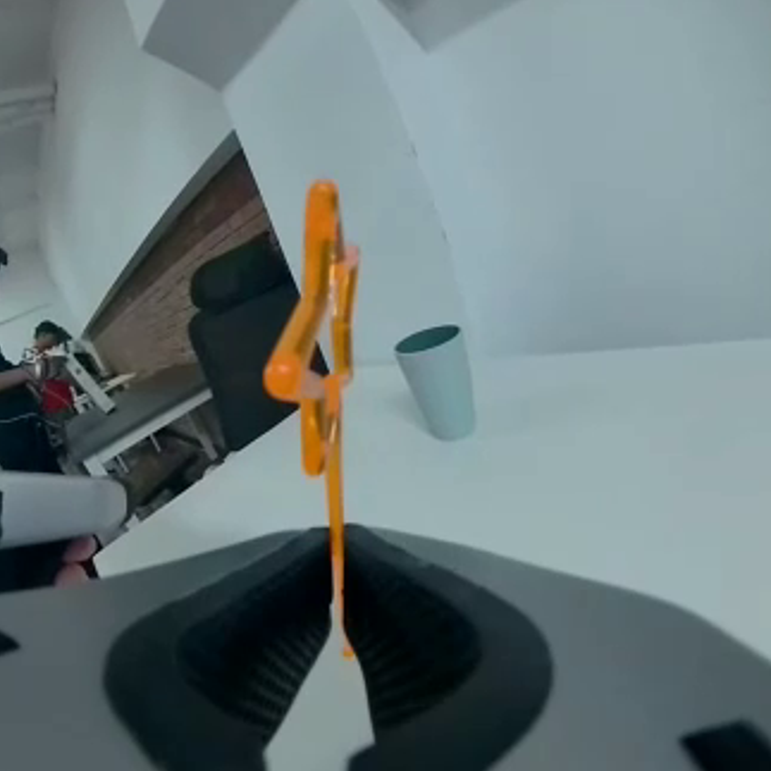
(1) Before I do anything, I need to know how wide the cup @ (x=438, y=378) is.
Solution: 6.8 centimetres
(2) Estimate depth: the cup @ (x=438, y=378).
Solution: 37.3 centimetres
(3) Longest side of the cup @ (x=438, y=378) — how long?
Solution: 13.5 centimetres
